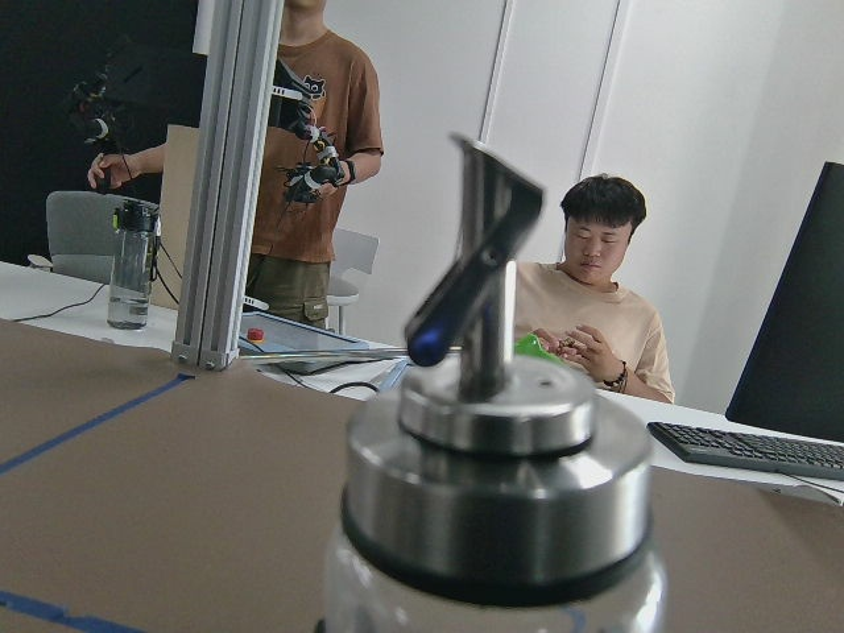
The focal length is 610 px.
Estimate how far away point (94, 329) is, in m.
1.116
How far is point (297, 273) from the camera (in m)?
1.767
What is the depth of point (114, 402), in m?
0.557
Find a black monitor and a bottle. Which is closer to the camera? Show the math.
Black monitor: at (789, 389), depth ≈ 72.9 cm
Bottle: at (136, 218), depth ≈ 111.2 cm
Comparison: 72.9 < 111.2
Answer: black monitor
